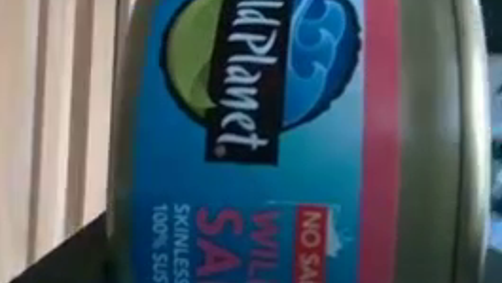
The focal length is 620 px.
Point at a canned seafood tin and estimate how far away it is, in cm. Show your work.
Location: (294, 154)
Endpoints: (110, 188), (487, 188)
Span in the image = 487 - 110 = 377 px
Actual span: about 4.4 cm
Distance = focal length * actual span / span in the image = 620 * 4.4 / 377 = 7.2 cm
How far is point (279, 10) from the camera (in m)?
0.076
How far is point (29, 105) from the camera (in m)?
0.215
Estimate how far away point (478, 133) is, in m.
0.069
